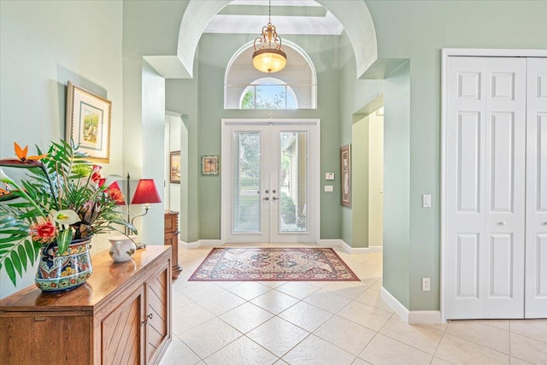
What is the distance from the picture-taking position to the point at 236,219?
533cm

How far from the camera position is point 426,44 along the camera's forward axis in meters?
2.49

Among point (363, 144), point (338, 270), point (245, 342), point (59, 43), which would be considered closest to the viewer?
point (59, 43)

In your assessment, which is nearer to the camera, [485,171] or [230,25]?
[485,171]

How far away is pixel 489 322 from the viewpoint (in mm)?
2467

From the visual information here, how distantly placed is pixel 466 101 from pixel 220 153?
4.00 meters

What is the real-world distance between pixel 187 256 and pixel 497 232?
4294 millimetres

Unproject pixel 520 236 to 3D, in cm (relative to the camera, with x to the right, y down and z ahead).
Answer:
(235, 51, 248)

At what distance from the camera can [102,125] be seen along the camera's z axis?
2.11 meters

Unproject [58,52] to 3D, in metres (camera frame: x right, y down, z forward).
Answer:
(-1.41, -0.85, 1.70)

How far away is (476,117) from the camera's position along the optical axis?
247 cm

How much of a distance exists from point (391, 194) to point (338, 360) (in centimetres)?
170

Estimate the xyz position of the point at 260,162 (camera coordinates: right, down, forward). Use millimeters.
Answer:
(-271, -402, 5324)

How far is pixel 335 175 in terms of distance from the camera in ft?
17.4

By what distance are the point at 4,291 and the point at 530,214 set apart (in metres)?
4.00

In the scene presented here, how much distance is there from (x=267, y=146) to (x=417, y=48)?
10.6ft

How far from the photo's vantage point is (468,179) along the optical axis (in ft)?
8.14

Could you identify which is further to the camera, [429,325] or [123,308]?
[429,325]

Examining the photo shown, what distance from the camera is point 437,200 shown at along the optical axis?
249 centimetres

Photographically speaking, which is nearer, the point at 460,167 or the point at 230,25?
the point at 460,167

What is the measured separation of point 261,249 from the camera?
493 cm

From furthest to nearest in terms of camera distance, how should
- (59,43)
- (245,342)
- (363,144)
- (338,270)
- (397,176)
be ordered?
1. (363,144)
2. (338,270)
3. (397,176)
4. (245,342)
5. (59,43)

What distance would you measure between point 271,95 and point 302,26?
4.84ft
